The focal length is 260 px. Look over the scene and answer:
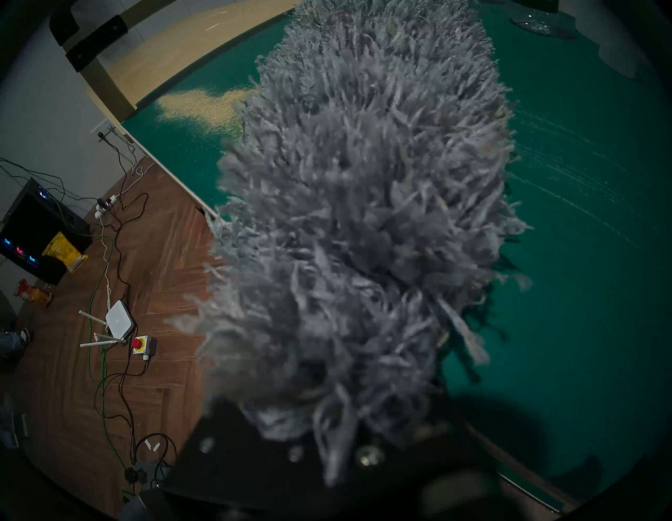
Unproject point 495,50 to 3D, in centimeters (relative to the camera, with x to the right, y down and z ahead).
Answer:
(14.4, -18.5, 18.3)

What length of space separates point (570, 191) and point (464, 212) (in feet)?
0.26

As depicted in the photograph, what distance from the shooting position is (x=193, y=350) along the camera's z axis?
956 millimetres

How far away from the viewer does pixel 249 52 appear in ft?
0.91

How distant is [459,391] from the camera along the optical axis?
3.27 inches

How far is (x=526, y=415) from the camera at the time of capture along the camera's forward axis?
0.07 m

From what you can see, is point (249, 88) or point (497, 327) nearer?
point (497, 327)

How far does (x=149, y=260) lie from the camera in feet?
4.10

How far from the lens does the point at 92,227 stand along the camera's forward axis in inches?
61.81

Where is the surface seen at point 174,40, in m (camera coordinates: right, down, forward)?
(-0.480, -0.669, 0.621)

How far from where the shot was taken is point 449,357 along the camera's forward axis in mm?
88

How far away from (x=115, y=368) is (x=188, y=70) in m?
1.29

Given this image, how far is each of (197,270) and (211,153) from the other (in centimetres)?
110.4

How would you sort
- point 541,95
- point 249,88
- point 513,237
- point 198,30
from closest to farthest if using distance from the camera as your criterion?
point 513,237
point 541,95
point 249,88
point 198,30

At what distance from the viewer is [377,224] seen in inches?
3.09

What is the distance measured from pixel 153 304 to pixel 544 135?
1.40m

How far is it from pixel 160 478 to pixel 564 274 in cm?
112.4

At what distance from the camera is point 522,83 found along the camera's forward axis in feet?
0.51

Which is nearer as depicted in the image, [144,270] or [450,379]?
[450,379]

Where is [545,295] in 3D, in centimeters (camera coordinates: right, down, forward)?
(8.4, 1.4, 9.0)

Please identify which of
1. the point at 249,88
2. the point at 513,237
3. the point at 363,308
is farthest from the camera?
the point at 249,88

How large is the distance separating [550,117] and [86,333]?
1825 millimetres

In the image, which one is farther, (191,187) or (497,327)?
(191,187)
